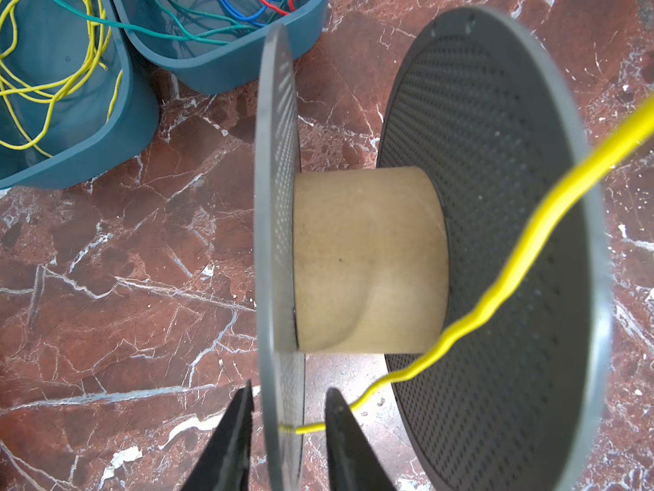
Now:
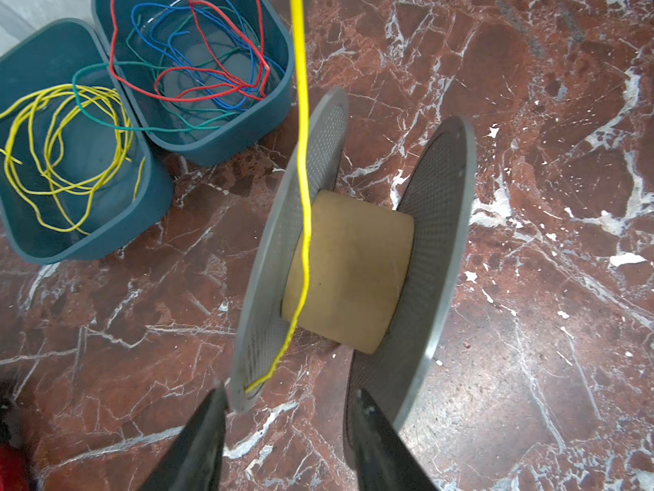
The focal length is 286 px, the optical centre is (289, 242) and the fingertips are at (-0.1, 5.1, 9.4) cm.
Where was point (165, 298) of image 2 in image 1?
[141, 250]
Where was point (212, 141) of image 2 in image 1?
[213, 62]
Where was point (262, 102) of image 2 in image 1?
[286, 19]
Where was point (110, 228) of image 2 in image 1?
[76, 154]
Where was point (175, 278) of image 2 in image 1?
[153, 227]
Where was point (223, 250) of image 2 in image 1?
[214, 204]
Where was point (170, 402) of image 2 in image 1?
[139, 364]
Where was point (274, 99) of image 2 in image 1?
[303, 17]
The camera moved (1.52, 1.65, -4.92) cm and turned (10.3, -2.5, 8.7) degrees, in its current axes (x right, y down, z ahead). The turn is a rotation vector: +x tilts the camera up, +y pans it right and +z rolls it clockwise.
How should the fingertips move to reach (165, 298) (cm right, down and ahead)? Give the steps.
Same point in image 1: (141, 250)
Lens distortion: small, but non-square pixels can throw off triangulation
Estimated depth ~ 31.9 cm
Right of the camera ~ -13.8 cm
Down from the camera ~ 5.9 cm
From the fingertips = (right, down, depth) - fingertips = (-13.8, 5.9, 31.9) - (-0.1, 5.1, 9.4) = (-13.7, 0.8, 22.5) cm
Between the fingers? no
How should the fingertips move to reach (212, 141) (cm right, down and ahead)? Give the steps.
Same point in image 1: (213, 62)
Lens distortion: small
Corrected for the turn = (213, 62) rotated by (-10.3, 2.5, -8.7) degrees = (212, 139)
Disparity in y = 139 - 141 = -2 px, too small to triangulate
Estimated depth ~ 27.1 cm
Right of the camera ~ -7.3 cm
Down from the camera ~ -8.9 cm
From the fingertips = (right, down, depth) - fingertips = (-7.3, -8.9, 27.1) - (-0.1, 5.1, 9.4) = (-7.2, -14.0, 17.7) cm
Between the fingers? no
